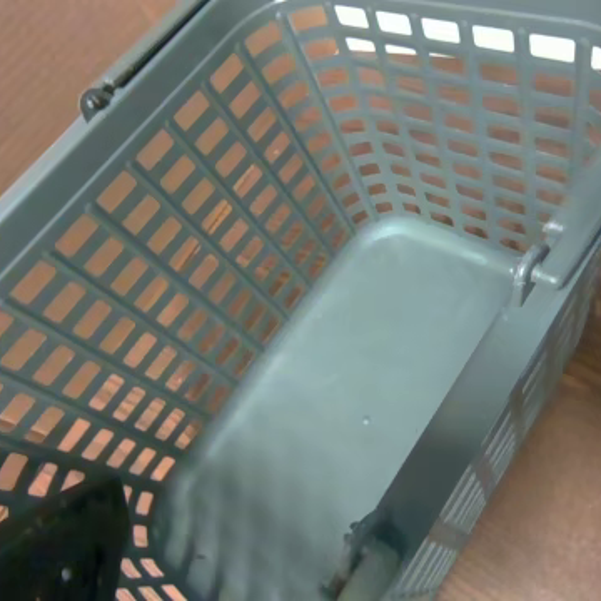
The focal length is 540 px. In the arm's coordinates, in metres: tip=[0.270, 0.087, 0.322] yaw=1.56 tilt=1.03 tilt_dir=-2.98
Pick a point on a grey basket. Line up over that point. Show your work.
Grey basket: pixel (132, 333)
Spot straight below the gripper: (439, 541)
Offset right in the image ≈ -0.233 m
Offset up in the image ≈ 0.157 m
Image right, in the arm's axes = (cos(yaw), sin(yaw)) = (cos(1.56), sin(1.56)) = (0.011, 1.000)
Image up, in the arm's axes = (-sin(yaw), cos(yaw)) = (-1.000, 0.011)
Move = offset right × image right + offset up × image up = -0.233 × (0.011, 1.000) + 0.157 × (-1.000, 0.011) = (-0.160, -0.231) m
Target = tip + move = (0.270, 0.087) + (-0.160, -0.231) = (0.110, -0.144) m
Length of the move = √((-0.160)² + (-0.231)²) = 0.281 m
Already lined up (within 0.02 m)? 0.281 ≥ 0.02, so no
